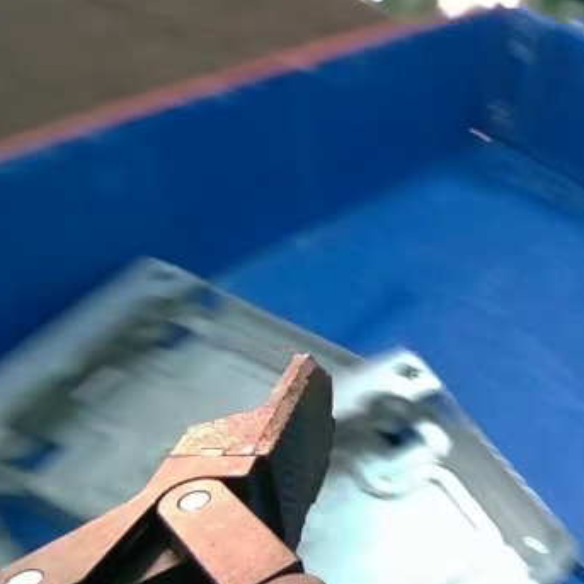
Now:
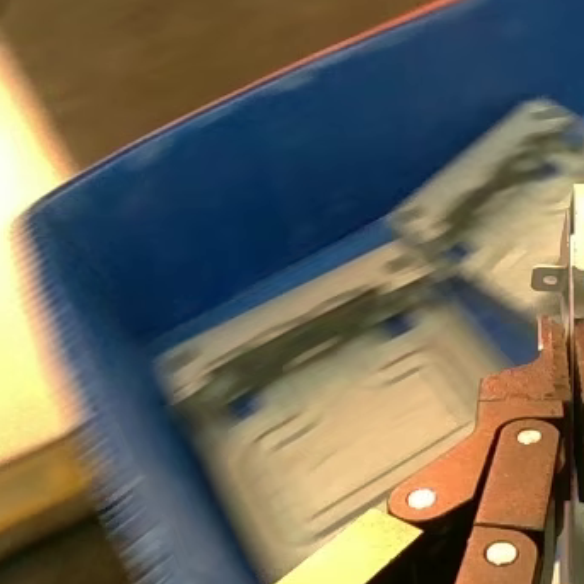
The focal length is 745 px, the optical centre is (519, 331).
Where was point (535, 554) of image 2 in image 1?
on the gripper
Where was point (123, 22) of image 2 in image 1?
out of view
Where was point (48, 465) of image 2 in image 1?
out of view
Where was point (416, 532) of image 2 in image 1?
on the gripper
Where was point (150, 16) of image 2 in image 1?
out of view
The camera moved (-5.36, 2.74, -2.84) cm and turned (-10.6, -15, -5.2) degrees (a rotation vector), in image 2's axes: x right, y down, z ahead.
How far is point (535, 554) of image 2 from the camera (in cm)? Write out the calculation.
Same point in image 1: it moves with the camera, so can't triangulate
Depth ≈ 8.8 cm
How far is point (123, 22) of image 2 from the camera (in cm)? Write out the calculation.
Same point in image 1: out of view, so can't triangulate
Depth ≈ 54.4 cm
